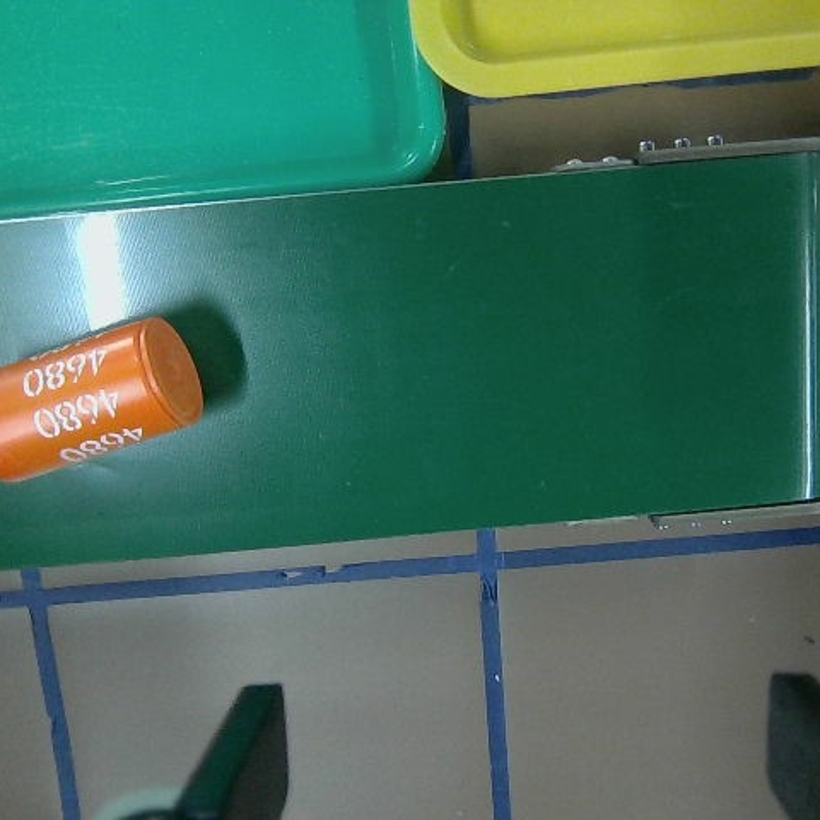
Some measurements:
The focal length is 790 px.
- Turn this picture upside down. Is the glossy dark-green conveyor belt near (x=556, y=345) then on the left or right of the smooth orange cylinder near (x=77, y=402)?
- left
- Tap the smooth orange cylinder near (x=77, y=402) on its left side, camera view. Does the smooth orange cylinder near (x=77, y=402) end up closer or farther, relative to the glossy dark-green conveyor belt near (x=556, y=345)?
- closer
